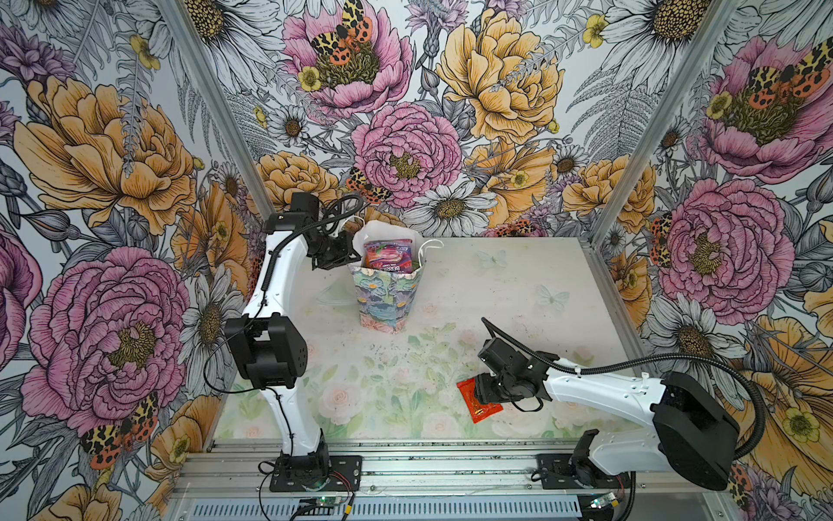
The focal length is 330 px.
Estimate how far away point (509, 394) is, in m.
0.717
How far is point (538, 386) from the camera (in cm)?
60.3
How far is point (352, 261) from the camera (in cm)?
81.8
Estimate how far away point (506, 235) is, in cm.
128.9
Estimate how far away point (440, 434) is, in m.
0.812
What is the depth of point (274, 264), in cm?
56.1
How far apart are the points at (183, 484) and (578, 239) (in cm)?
138.9
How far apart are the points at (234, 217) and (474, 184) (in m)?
0.752
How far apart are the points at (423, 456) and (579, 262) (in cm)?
83.7
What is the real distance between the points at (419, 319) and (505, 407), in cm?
34.5
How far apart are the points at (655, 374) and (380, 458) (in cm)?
80.7
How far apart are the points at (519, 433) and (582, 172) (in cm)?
80.9
